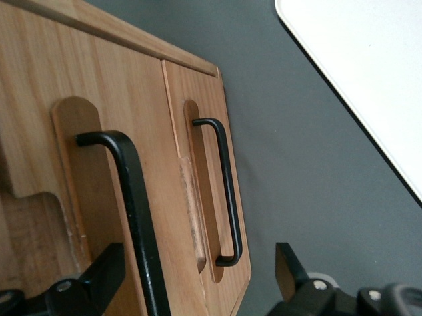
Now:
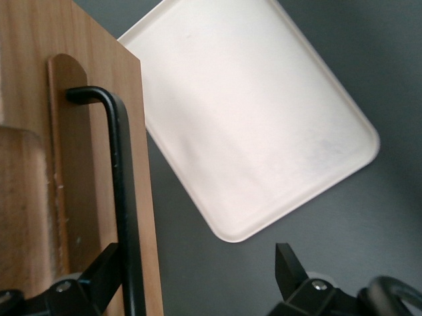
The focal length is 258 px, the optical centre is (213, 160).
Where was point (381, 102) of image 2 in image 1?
out of view
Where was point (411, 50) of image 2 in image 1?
out of view
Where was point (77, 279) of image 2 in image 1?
on the gripper
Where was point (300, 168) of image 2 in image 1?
out of view
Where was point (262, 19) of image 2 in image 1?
out of view
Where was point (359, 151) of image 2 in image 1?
out of view
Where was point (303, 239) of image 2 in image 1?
out of view
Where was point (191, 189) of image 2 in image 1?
[396, 161]
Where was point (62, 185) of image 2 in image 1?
moved
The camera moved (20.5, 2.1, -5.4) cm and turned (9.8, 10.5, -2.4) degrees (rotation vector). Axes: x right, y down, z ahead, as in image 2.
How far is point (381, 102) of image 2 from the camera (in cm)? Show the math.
Same point in image 1: out of view, so can't triangulate
Estimated depth ≈ 35.8 cm
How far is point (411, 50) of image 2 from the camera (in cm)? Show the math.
Same point in image 1: out of view, so can't triangulate
Estimated depth ≈ 35.0 cm
